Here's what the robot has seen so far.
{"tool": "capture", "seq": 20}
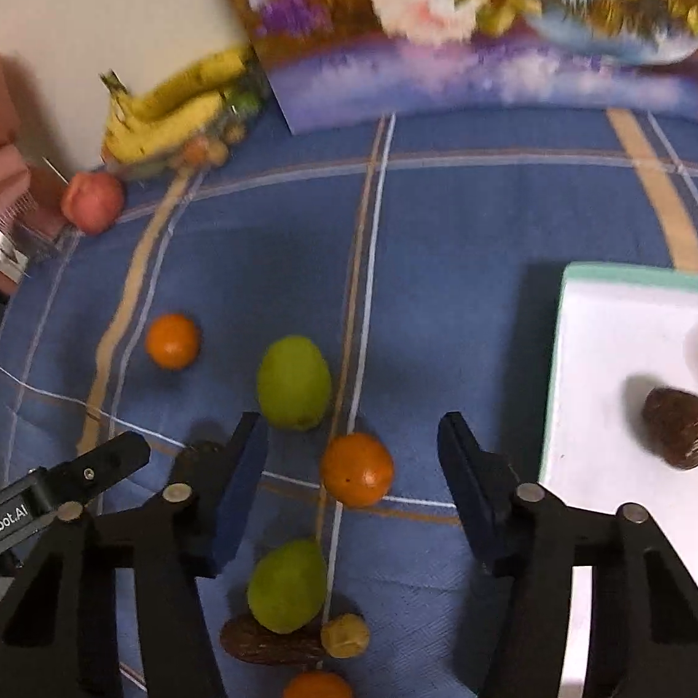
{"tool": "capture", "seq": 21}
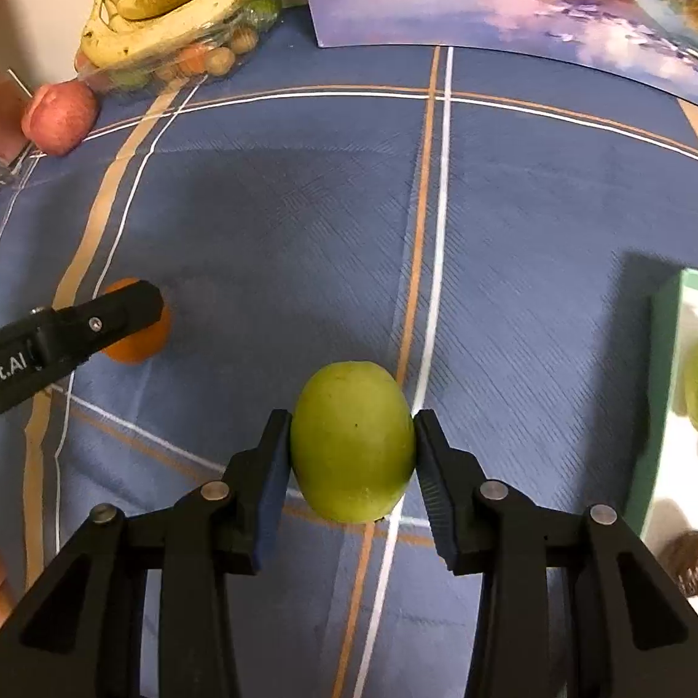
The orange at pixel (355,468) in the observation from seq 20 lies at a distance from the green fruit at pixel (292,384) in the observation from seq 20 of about 5cm.
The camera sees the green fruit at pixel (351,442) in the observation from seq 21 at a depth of 10cm.
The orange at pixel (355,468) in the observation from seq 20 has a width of 3cm.
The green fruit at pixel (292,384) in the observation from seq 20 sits 18cm from the camera.
